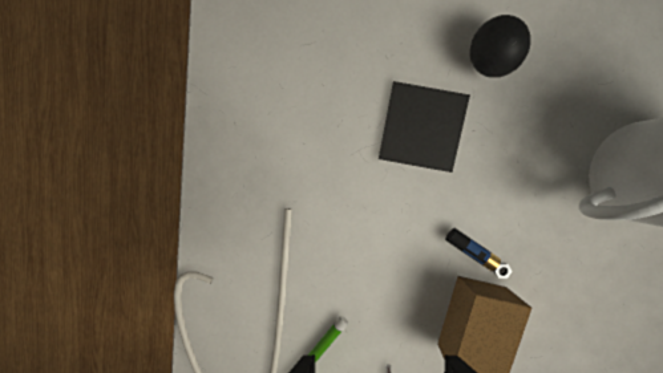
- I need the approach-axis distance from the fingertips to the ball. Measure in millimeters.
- 116 millimeters
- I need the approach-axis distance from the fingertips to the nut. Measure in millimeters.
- 149 millimeters
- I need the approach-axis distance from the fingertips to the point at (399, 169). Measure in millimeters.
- 156 millimeters
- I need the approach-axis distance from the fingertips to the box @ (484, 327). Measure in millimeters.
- 104 millimeters
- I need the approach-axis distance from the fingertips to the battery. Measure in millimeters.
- 140 millimeters
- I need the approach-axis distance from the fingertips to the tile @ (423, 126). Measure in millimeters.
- 152 millimeters
